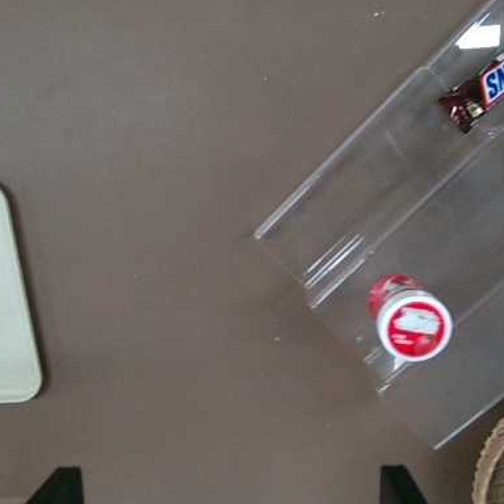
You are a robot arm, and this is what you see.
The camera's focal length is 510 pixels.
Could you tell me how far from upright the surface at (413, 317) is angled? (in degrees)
87 degrees
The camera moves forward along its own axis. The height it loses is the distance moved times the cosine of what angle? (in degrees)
11 degrees
